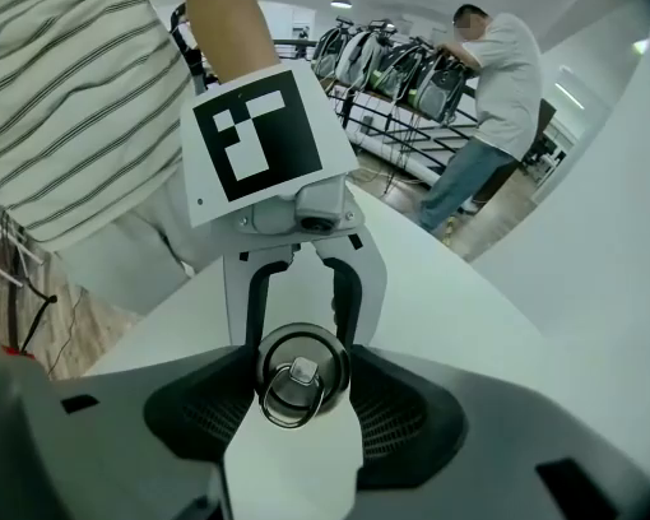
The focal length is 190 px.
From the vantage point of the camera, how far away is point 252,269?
4.75 inches

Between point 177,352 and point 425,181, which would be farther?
point 425,181

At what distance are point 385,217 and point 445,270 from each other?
142 mm

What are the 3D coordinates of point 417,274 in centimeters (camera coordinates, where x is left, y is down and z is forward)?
(-14.9, 2.4, 30.0)

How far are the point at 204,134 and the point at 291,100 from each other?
0.044m

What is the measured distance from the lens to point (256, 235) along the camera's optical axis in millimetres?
114

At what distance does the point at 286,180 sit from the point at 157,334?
0.912 ft

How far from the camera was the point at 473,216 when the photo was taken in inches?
72.28

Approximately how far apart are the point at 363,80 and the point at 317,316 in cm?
146.8

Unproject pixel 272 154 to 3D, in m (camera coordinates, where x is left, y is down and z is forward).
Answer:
(0.024, -0.049, 0.080)

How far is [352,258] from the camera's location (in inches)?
4.97

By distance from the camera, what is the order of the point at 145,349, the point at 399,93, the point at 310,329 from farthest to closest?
the point at 399,93 → the point at 145,349 → the point at 310,329

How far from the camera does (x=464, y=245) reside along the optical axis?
1614mm

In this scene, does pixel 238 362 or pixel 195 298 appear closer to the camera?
pixel 238 362

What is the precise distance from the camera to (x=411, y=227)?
346mm

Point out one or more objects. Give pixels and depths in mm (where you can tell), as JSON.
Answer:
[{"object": "person", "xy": [490, 68]}, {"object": "dark lid", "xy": [301, 377], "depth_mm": 81}]

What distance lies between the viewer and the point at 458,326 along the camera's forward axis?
268 mm

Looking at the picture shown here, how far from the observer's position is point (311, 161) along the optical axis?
3.32 inches
